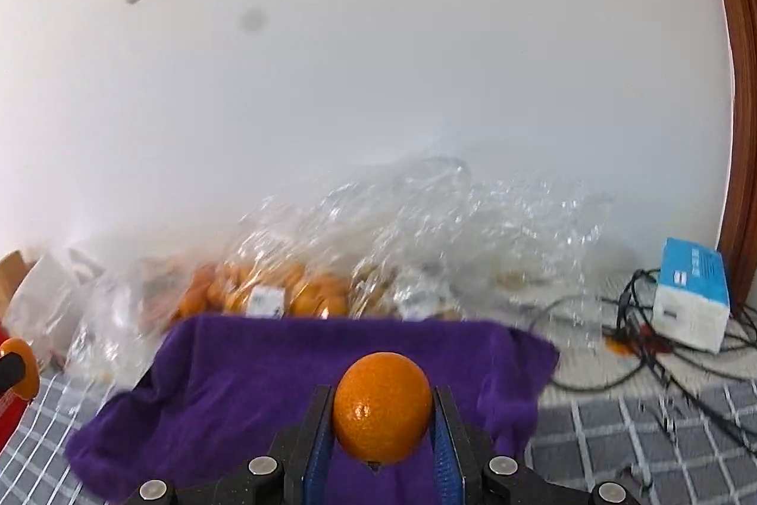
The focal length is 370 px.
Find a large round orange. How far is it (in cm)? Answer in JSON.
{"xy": [383, 396], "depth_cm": 10.4}
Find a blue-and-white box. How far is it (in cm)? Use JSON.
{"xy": [691, 302], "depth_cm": 26.4}
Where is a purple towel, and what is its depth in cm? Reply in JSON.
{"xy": [225, 382], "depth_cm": 32.9}
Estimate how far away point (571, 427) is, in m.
0.240
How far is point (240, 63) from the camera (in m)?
0.363
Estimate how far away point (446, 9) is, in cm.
30.4
